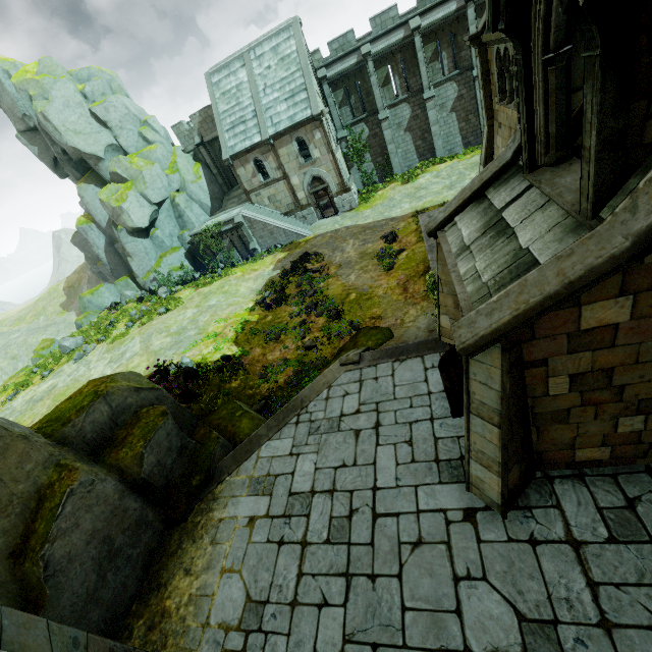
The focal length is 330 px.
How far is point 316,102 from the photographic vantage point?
934 inches

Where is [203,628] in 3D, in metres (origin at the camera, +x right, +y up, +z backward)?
(-2.57, -6.32, -6.82)

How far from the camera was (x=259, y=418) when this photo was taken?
11820 mm

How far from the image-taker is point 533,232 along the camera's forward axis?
199 inches

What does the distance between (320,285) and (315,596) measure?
1507 cm

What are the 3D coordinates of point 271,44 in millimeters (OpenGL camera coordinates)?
(-4141, 21399, -24766)

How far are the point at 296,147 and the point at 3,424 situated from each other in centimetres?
2494

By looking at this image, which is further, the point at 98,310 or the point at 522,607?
the point at 98,310

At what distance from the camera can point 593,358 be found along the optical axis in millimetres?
4668

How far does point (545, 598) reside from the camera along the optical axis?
520 cm

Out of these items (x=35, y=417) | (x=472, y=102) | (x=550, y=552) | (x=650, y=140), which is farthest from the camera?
(x=472, y=102)

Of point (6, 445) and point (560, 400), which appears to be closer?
point (560, 400)

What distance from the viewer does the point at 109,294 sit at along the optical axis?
97.1 ft

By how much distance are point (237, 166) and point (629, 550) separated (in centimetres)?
3030

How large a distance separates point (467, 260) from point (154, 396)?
10.6 metres

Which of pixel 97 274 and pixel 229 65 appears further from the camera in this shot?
pixel 97 274

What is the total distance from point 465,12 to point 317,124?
12.8 metres

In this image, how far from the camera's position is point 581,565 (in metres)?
5.32

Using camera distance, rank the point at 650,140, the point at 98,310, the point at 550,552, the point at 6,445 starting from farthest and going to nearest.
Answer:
1. the point at 98,310
2. the point at 6,445
3. the point at 550,552
4. the point at 650,140

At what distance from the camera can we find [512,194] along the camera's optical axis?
614 centimetres

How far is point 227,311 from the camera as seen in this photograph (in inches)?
830

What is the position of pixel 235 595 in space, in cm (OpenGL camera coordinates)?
(-195, -583, -705)

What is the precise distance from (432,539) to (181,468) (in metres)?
7.36
